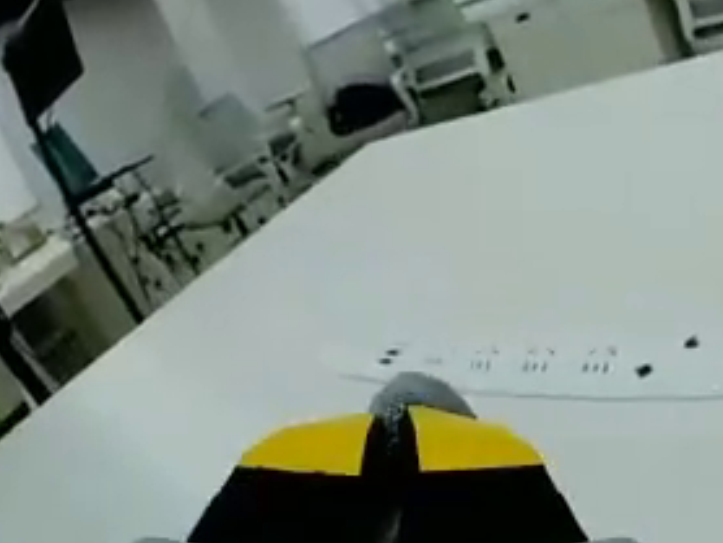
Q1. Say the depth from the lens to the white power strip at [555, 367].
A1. Around 13.2 inches.

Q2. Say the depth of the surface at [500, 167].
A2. Around 26.4 inches.

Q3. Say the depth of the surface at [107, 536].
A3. Around 14.5 inches.

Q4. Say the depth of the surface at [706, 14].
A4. Around 71.8 inches.

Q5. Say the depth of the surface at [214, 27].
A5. Around 152.0 inches.

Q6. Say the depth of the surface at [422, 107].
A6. Around 104.9 inches.

